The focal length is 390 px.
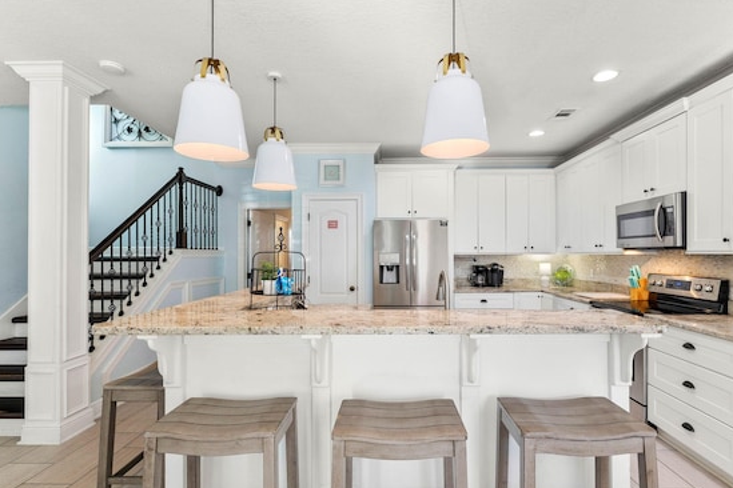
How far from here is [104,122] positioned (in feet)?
18.5

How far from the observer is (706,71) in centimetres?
263

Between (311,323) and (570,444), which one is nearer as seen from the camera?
(570,444)

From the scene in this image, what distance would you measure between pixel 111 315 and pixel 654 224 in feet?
15.1

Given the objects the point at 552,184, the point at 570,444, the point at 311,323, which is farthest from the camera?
the point at 552,184

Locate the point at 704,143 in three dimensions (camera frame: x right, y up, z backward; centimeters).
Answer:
(229, 68, -253)

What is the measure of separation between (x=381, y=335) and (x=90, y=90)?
2992 millimetres

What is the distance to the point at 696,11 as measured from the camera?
199 centimetres

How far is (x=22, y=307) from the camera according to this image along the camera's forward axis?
389cm

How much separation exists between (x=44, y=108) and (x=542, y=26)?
11.1ft

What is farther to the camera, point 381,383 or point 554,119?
point 554,119

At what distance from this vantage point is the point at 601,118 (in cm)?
360

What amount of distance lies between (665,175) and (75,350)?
467cm

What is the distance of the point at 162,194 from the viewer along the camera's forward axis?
464 centimetres

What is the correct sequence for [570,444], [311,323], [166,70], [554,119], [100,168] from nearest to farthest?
[570,444] → [311,323] → [166,70] → [554,119] → [100,168]

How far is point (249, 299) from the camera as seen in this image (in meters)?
2.65

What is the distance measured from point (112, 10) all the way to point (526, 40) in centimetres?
230

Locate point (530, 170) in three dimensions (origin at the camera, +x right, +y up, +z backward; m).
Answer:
(2.08, 0.93, -4.82)

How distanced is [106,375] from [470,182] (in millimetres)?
4310

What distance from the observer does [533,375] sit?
5.47 feet

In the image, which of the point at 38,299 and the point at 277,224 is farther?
the point at 277,224

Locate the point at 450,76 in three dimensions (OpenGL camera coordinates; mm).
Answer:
(326, 641, -1491)

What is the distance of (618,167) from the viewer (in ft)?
11.6
